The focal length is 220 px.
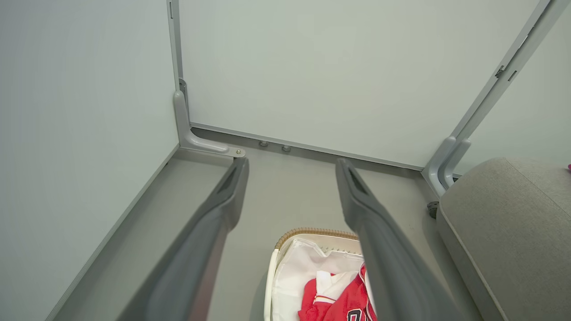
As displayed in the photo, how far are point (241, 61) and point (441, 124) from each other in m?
0.712

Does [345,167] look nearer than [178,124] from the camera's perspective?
Yes

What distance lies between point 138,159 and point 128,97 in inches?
5.75

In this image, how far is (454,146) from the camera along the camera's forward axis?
0.799m

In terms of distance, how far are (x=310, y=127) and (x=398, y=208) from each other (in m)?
0.423

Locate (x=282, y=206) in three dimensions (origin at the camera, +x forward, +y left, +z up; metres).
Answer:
(0.673, 0.011, -0.166)

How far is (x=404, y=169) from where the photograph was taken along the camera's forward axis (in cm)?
95.7

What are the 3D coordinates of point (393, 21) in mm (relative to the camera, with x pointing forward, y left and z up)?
(579, -290, 357)

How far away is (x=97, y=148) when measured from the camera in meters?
0.362

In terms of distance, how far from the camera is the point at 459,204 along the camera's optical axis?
22.69 inches

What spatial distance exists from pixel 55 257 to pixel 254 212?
1.379ft

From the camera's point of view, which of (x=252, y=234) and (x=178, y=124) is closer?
(x=252, y=234)

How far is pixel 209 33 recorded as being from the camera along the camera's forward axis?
615 millimetres

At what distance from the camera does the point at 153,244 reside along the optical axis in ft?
1.674

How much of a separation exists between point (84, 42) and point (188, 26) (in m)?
0.370

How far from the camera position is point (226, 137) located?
0.885 m

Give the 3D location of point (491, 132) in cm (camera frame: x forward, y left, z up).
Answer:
(76.5, -74.9, 7.4)

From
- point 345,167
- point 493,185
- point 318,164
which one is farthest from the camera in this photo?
point 318,164

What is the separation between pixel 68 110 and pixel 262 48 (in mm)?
484

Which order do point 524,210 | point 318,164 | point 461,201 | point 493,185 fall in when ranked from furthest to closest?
point 318,164 > point 461,201 > point 493,185 > point 524,210

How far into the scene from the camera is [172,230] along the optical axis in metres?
0.546

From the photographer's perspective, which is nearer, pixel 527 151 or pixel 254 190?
pixel 254 190

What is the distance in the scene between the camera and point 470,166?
0.863m
